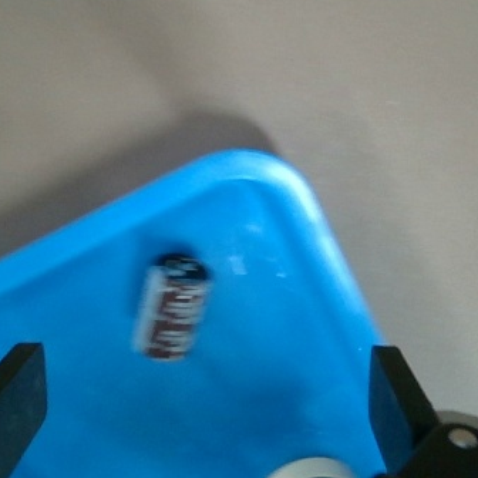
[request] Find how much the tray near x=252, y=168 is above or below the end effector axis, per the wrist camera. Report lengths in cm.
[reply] up 5.4 cm
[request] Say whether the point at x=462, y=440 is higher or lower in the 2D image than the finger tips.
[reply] lower
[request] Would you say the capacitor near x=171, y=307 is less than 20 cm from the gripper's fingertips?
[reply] yes
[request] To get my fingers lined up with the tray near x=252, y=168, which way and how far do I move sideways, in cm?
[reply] right 1.5 cm
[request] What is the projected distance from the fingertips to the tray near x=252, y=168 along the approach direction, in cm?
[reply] 8.4 cm
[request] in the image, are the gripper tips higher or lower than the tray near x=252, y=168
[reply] lower
